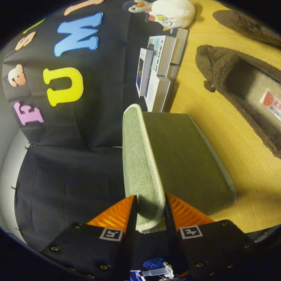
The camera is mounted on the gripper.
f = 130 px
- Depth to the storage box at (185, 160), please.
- 0.198 m
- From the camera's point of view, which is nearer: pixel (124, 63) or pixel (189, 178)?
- pixel (189, 178)
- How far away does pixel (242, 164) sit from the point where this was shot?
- 0.165 m
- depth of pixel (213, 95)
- 0.223 m
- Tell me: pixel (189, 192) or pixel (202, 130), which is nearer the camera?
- pixel (189, 192)
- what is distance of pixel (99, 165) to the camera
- 0.948 m
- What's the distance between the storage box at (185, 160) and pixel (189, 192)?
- 0.061 m
